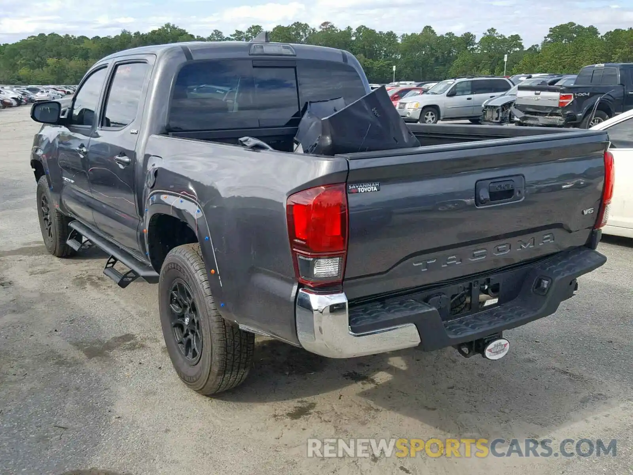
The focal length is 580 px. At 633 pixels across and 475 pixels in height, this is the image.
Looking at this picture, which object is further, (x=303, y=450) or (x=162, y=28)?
(x=162, y=28)

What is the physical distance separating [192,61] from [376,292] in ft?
7.43

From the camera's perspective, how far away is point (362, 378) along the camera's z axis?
380 centimetres

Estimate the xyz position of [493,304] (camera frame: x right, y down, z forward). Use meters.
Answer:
(0.98, 0.37, 3.21)

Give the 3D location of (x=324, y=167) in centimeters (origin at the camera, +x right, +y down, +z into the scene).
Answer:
(3, -30, 247)

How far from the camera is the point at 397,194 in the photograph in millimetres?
2646

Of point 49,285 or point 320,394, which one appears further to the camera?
point 49,285

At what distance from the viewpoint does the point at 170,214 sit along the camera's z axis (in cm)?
349

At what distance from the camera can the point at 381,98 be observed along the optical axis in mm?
3201

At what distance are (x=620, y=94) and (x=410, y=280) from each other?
14094 millimetres

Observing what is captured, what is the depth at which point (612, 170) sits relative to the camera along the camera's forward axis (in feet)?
11.2

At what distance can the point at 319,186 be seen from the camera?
8.18 feet

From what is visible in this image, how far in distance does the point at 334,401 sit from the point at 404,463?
0.70 meters

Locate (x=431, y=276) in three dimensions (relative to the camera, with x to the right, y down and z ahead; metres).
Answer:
(0.57, 0.19, 2.87)

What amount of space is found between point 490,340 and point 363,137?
4.23 ft

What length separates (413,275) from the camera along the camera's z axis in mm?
2809

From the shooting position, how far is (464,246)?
2.93 metres

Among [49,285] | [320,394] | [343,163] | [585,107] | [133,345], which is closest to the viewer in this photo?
[343,163]

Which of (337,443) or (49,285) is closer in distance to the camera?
(337,443)

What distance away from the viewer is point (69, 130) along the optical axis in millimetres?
5297

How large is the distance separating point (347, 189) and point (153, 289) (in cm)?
355

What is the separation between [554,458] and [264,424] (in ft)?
5.07

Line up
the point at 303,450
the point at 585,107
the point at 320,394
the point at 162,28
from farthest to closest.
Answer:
the point at 162,28
the point at 585,107
the point at 320,394
the point at 303,450
